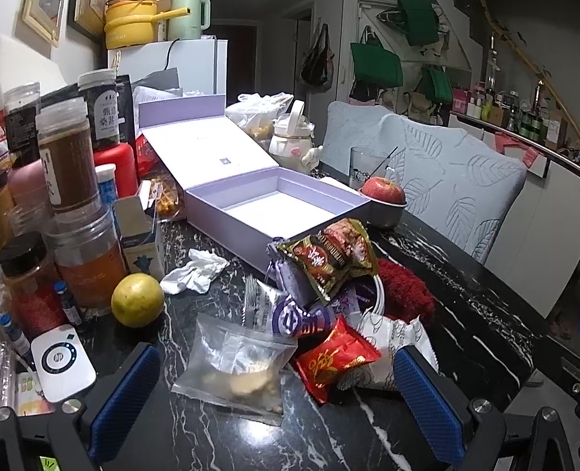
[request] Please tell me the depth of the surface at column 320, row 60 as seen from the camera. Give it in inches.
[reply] 84.2
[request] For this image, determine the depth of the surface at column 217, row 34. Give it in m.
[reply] 3.077
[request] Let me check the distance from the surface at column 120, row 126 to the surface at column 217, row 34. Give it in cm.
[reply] 376.1
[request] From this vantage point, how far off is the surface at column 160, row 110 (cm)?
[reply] 52.0
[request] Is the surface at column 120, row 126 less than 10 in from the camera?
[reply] Nope.
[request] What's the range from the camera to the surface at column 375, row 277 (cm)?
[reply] 28.4
